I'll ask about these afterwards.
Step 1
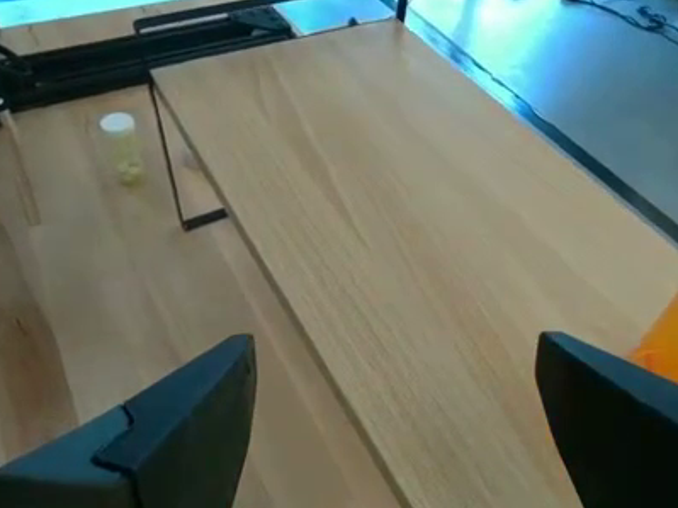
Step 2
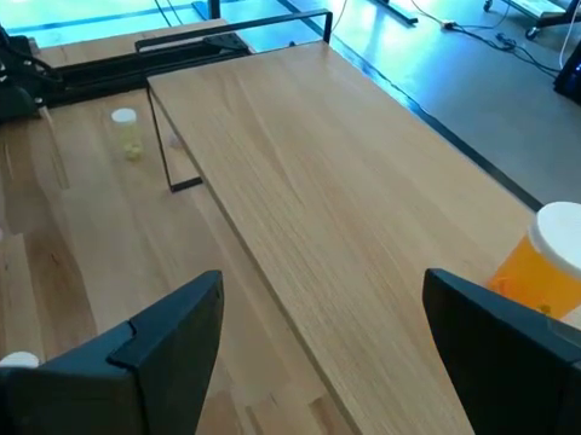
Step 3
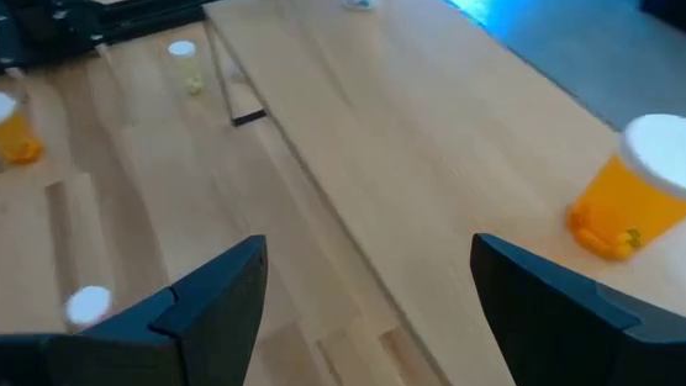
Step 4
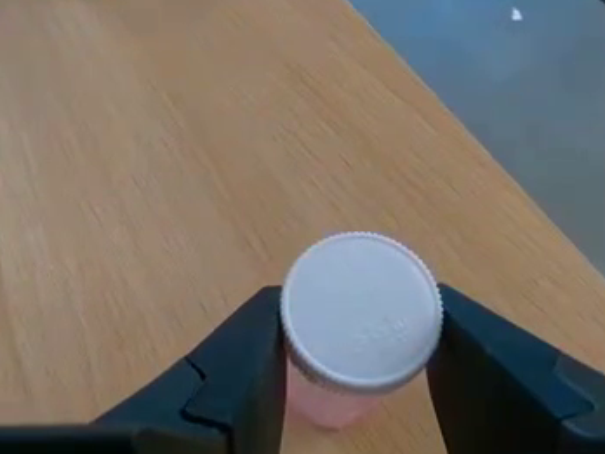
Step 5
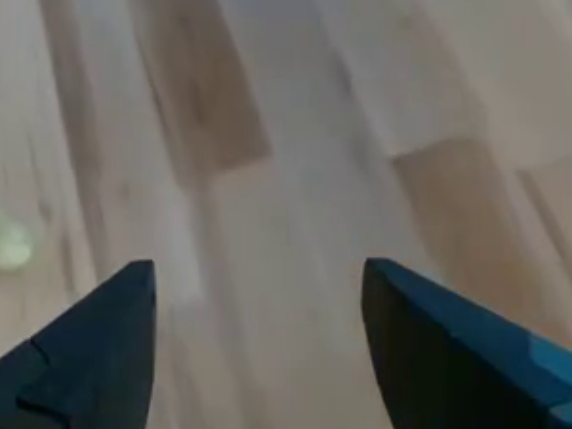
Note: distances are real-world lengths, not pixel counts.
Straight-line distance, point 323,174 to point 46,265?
5 inches

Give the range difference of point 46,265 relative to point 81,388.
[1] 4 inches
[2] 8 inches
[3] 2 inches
2

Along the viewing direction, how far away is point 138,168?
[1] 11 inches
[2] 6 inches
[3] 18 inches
1

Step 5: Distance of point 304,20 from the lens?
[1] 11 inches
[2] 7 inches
1

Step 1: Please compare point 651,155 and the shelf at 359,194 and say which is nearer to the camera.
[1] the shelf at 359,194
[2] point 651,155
1

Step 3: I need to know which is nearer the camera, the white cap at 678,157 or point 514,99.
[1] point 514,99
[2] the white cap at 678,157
2

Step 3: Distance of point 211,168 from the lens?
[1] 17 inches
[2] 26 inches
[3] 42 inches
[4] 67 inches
1

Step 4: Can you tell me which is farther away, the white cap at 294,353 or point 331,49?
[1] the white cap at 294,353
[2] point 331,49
2

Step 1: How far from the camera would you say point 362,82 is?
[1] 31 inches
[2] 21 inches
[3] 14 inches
3

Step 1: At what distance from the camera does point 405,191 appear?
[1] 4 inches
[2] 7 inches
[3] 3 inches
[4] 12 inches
4

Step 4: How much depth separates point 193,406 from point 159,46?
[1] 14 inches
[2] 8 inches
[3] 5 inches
3

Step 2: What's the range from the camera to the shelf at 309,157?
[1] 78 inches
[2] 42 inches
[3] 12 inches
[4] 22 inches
3

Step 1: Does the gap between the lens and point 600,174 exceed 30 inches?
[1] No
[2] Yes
2

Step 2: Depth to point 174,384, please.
3 inches

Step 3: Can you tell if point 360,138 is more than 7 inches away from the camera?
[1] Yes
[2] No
1

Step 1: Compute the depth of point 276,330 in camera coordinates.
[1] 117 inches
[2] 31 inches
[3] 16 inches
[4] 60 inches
3

